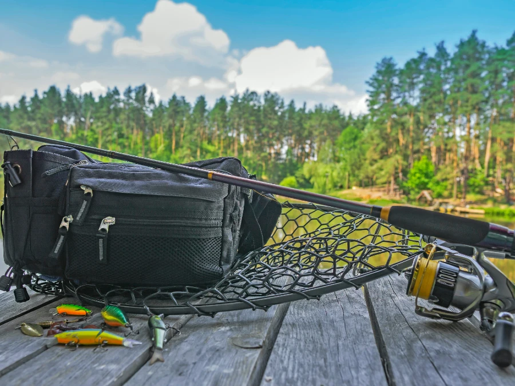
The yellow jointed lure located at (92, 338) sits 0.564 meters from the camera.
The mesh front pocket located at (145, 258) lies at roughly 0.679 meters from the camera.
The depth of the bag zipper located at (153, 222) is 0.674 meters.
The distance from the camera to the green crankbait lure located at (157, 337) is 0.557 meters.
The distance of the mesh front pocket located at (145, 258) from the yellow jointed lure located at (92, 338) is about 0.137 meters.
The estimated distance from the foam rod grip located at (437, 224) to the green crankbait lure located at (157, 337) is 0.304 meters.
The vector from the point at (36, 158) to the bag zipper located at (153, 222) has a length of 0.169 meters.
